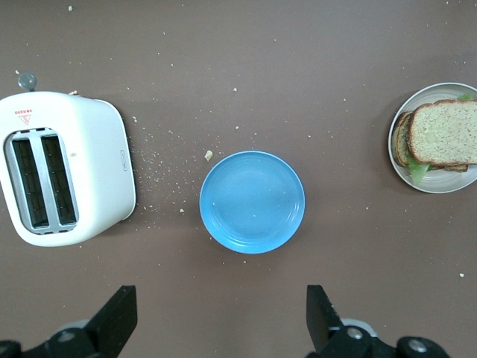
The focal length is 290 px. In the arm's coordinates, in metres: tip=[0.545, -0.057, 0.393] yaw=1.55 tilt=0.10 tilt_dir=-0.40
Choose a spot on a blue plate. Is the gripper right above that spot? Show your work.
Blue plate: pixel (252, 194)
Spot straight below the gripper: (243, 177)
Offset right in the image ≈ 0.017 m
Offset up in the image ≈ -0.033 m
Image right, in the arm's axes = (cos(yaw), sin(yaw)) = (cos(1.55), sin(1.55)) = (0.021, 1.000)
Image up, in the arm's axes = (-sin(yaw), cos(yaw)) = (-1.000, 0.021)
Move = offset right * image right + offset up * image up = 0.017 * (0.021, 1.000) + (-0.033) * (-1.000, 0.021) = (0.033, 0.016) m
New position = tip + move = (0.545, -0.057) + (0.033, 0.016) = (0.578, -0.041) m
Length of the move = sqrt(0.033^2 + 0.016^2) = 0.037 m
Lined up (within 0.02 m)? 0.037 >= 0.02, so no
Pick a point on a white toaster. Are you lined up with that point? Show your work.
White toaster: pixel (67, 178)
Spot straight below the gripper: (243, 177)
Offset right in the image ≈ -0.240 m
Offset up in the image ≈ 0.028 m
Image right, in the arm's axes = (cos(yaw), sin(yaw)) = (cos(1.55), sin(1.55)) = (0.021, 1.000)
Image up, in the arm's axes = (-sin(yaw), cos(yaw)) = (-1.000, 0.021)
Move = offset right * image right + offset up * image up = -0.240 * (0.021, 1.000) + 0.028 * (-1.000, 0.021) = (-0.033, -0.239) m
New position = tip + move = (0.545, -0.057) + (-0.033, -0.239) = (0.512, -0.296) m
Length of the move = sqrt((-0.033)^2 + (-0.239)^2) = 0.241 m
Lined up (within 0.02 m)? 0.241 >= 0.02, so no
